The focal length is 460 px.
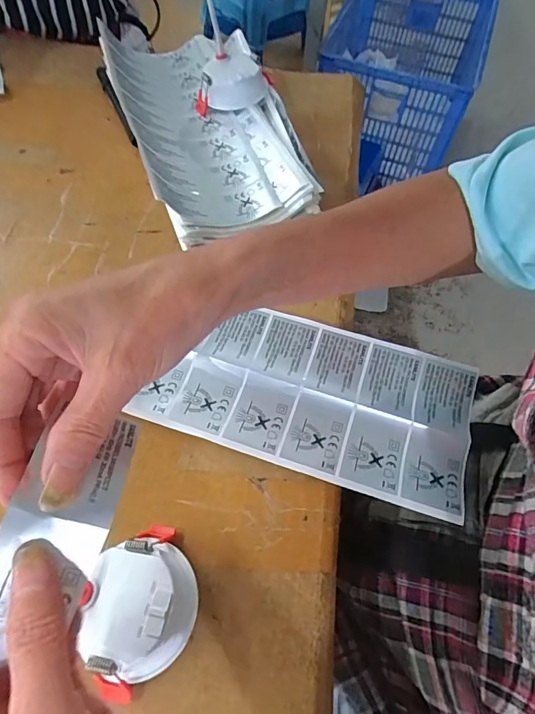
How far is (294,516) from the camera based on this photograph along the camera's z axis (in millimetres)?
299

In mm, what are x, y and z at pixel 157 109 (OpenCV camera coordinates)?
(-116, -261, 483)

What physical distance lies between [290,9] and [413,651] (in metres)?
2.54

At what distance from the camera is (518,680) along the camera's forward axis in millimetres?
245

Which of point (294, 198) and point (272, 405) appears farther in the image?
point (294, 198)

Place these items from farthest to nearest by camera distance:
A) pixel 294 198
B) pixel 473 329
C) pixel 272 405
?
pixel 473 329 → pixel 294 198 → pixel 272 405

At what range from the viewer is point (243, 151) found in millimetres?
459

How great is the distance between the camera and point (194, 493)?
30.5 cm

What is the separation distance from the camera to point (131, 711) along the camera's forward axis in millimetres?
245

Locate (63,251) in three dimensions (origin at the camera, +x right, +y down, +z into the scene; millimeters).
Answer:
(-184, -95, 410)

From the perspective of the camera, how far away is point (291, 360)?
1.189 feet

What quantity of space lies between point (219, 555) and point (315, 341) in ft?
0.58

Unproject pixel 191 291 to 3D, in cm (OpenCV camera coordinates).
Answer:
(-3.2, -2.7, 19.2)

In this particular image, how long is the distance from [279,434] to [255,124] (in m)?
0.33

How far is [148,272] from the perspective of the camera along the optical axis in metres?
0.19

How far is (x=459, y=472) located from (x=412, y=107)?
1.46 m

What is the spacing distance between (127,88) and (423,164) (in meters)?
1.37

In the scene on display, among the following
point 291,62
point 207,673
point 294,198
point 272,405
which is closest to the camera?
point 207,673

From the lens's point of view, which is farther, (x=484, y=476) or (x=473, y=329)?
(x=473, y=329)

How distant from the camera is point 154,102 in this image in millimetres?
487

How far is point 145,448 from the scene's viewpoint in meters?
0.32

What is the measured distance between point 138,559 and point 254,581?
0.238 ft

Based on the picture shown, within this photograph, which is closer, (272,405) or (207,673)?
(207,673)
